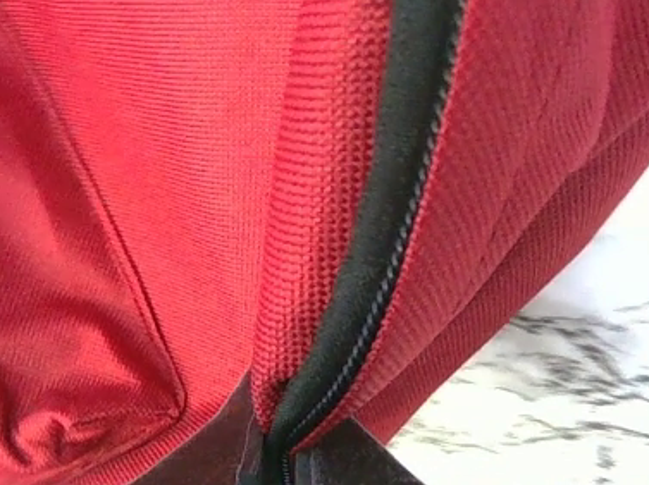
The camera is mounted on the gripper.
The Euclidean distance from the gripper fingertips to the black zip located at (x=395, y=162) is 2.9 in.
